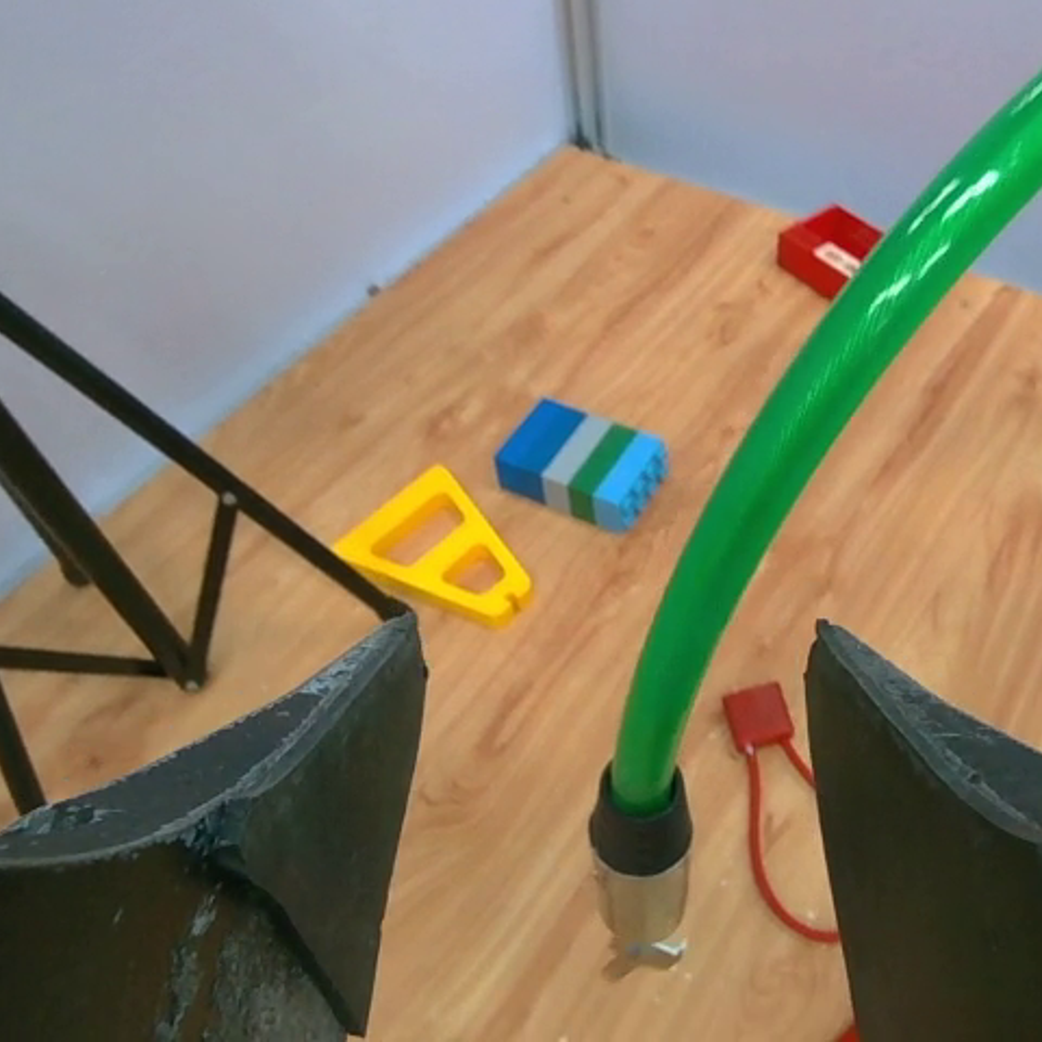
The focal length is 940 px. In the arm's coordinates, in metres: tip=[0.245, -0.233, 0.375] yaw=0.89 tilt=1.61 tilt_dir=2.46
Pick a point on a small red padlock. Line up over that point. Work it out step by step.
Small red padlock: at (754, 715)
Spot straight below the gripper: below the image
Gap right in the image ≈ 0.044 m
Gap up in the image ≈ 0.177 m
Image right, in the arm's axes = (cos(yaw), sin(yaw)) = (cos(0.89), sin(0.89)) = (0.629, 0.777)
Image up, in the arm's axes = (-sin(yaw), cos(yaw)) = (-0.777, 0.629)
Move = gap right * image right + gap up * image up = 0.044 * (0.629, 0.777) + 0.177 * (-0.777, 0.629) = (-0.110, 0.146) m
Goal = tip + move = (0.245, -0.233) + (-0.110, 0.146) = (0.135, -0.087) m
Distance to move = sqrt((-0.110)^2 + 0.146^2) = 0.183 m
Lined up to begin with (within 0.02 m)? 0.183 >= 0.02, so no
